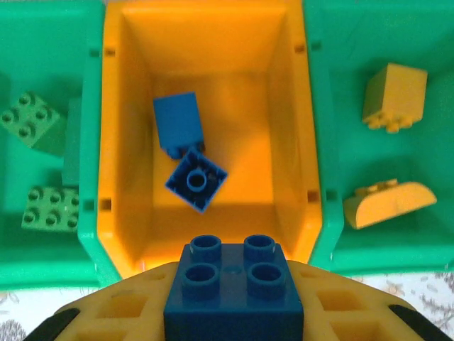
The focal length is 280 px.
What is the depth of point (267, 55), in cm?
21.5
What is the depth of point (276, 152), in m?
0.216
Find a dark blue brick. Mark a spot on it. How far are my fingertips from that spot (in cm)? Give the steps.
Where the fingertips would meet: pixel (232, 275), depth ≈ 9.3 cm
Dark blue brick: pixel (234, 284), depth ≈ 6.6 cm
Forward = object depth - fingertip depth = 6.6 - 9.3 = -2.7 cm
Right of the fingertips ≈ 0.0 cm
Down from the fingertips ≈ -0.8 cm
Total distance = √(forward² + right² + down²) = √((-2.7)² + 0.0² + (-0.8)²) = 2.8 cm
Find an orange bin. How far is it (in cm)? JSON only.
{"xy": [128, 85], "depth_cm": 17.3}
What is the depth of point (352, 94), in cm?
24.0
